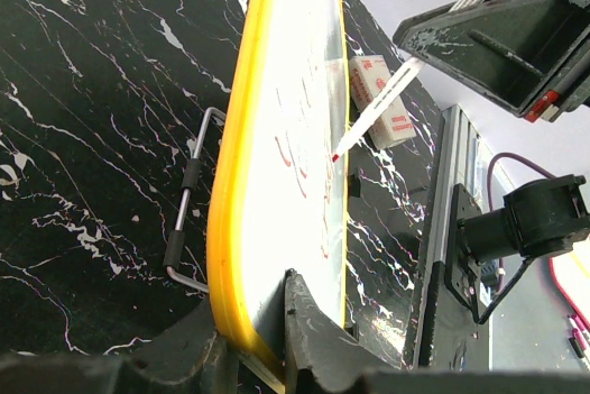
Is the gripper more to the left than the small white box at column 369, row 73 is?
Yes.

Is the small white box beyond where the jaws end up after a 29 cm advance along their pointing direction?
Yes.

